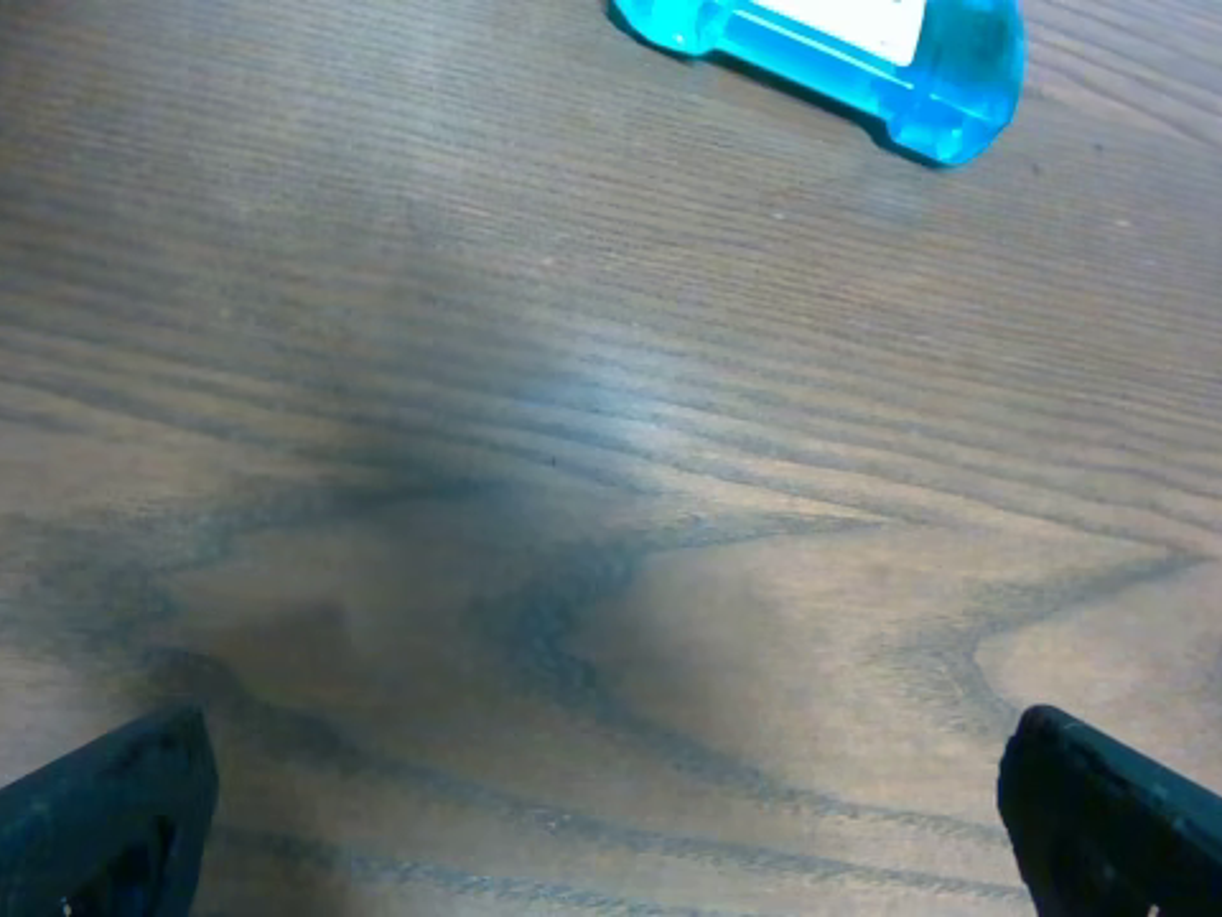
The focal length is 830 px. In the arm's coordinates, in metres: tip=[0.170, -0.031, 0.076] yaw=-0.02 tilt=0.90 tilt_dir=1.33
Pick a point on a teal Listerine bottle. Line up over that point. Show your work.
Teal Listerine bottle: pixel (915, 59)
Where the gripper would land: (482, 784)
Offset right in the picture ≈ 0.113 m
Offset up in the picture ≈ 0.207 m
Picture right, in the arm's axes = (cos(yaw), sin(yaw)) = (cos(-0.02), sin(-0.02)) = (1.000, -0.020)
Picture up, in the arm's axes = (-sin(yaw), cos(yaw)) = (0.020, 1.000)
Move = offset right × picture right + offset up × picture up = 0.113 × (1.000, -0.020) + 0.207 × (0.020, 1.000) = (0.117, 0.205) m
Target = tip + move = (0.170, -0.031) + (0.117, 0.205) = (0.287, 0.174) m
Length of the move = √(0.117² + 0.205²) = 0.236 m
Already lined up (within 0.02 m)? 0.236 ≥ 0.02, so no
